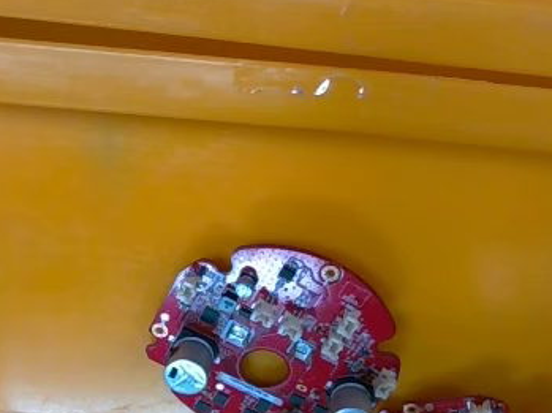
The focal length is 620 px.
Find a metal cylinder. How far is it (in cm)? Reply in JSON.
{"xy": [348, 409], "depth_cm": 22.9}
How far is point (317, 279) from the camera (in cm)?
21.9
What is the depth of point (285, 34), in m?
0.142
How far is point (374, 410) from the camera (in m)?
0.255
